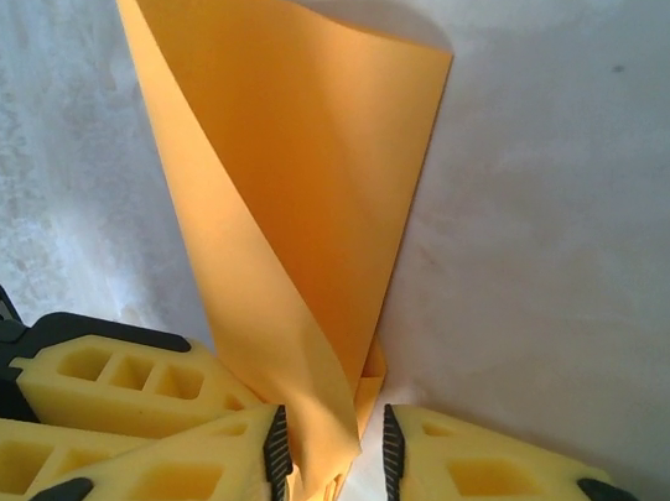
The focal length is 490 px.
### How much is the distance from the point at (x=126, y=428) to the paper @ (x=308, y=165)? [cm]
Roughly 7.5 centimetres

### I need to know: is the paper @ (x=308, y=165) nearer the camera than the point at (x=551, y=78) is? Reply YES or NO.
NO

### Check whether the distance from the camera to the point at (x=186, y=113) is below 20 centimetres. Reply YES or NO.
YES

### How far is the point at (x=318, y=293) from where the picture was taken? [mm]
Roughly 91 millimetres

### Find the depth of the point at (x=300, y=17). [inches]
Roughly 3.3 inches

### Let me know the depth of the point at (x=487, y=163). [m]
Roughly 0.072 metres

